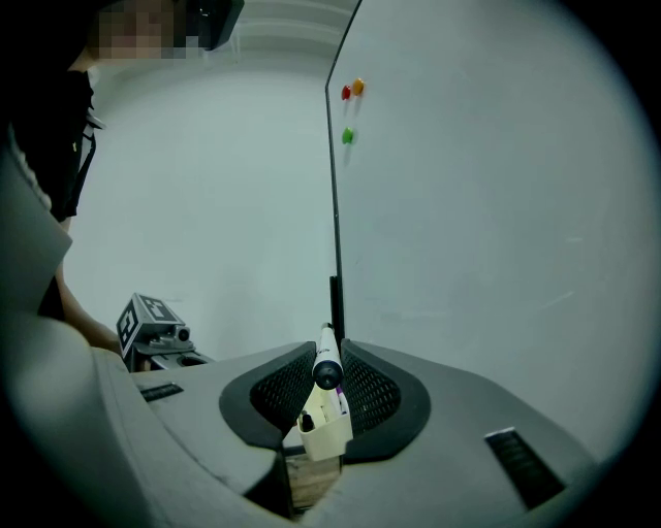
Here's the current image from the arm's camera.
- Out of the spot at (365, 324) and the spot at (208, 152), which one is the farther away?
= spot at (208, 152)
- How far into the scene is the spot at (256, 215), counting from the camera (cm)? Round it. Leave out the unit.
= 68
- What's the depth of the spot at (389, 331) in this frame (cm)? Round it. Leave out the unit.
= 14
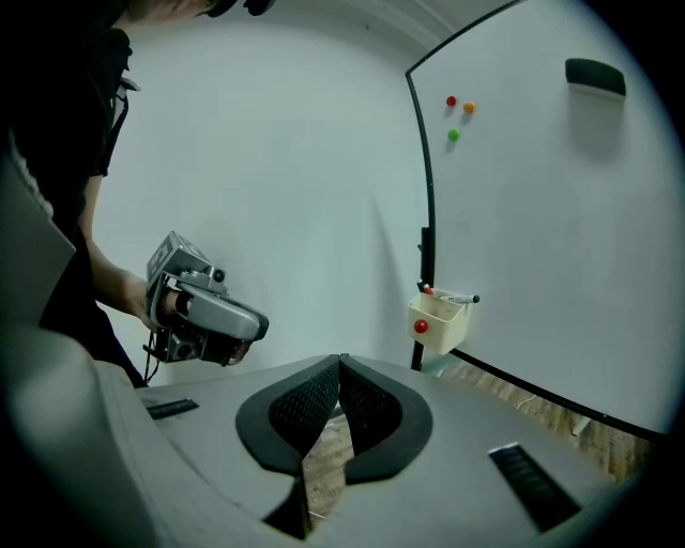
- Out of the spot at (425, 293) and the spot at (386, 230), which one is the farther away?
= spot at (386, 230)
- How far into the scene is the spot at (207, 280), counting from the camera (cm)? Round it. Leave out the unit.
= 17
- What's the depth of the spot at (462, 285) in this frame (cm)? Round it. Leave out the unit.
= 33
